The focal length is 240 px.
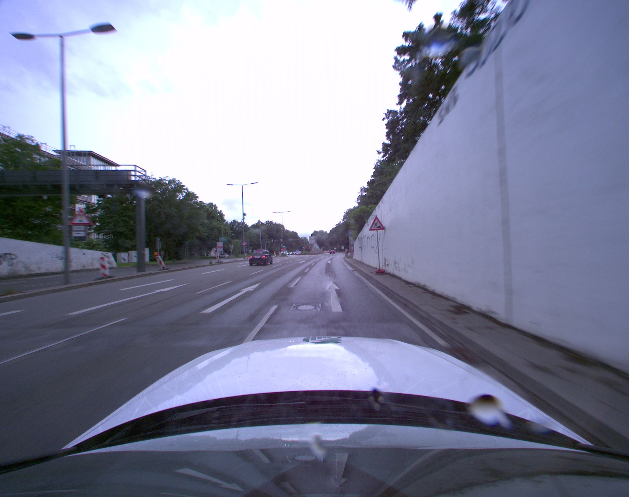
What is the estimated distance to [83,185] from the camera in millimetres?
14246

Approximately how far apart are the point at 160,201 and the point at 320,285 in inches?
1543

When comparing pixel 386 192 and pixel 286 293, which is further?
pixel 386 192

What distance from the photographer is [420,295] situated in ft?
21.1

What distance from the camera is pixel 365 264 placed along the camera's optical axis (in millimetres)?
18099

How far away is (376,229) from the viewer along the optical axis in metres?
12.3

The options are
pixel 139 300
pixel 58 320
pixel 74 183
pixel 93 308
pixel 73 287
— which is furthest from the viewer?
pixel 74 183

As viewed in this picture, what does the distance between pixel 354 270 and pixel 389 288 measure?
7822 millimetres

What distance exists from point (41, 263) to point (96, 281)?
16749 mm

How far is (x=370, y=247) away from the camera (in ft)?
54.1

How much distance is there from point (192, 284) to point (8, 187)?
14.4 m

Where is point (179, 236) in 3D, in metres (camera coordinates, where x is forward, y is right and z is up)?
(42.97, -25.41, 1.91)

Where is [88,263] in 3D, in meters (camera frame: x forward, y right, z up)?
(24.52, -23.95, -1.71)

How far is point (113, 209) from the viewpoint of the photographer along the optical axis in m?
34.8

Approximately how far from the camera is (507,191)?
392 cm

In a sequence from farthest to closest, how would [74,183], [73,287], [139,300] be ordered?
[74,183] → [73,287] → [139,300]

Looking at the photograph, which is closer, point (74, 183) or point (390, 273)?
point (390, 273)

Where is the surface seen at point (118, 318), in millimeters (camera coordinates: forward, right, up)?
(5324, -4526, -1597)

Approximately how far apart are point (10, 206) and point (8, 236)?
333cm

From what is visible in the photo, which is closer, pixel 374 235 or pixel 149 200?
pixel 374 235

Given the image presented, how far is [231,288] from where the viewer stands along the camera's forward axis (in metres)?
9.11

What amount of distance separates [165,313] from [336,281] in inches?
266

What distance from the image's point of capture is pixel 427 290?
23.0ft
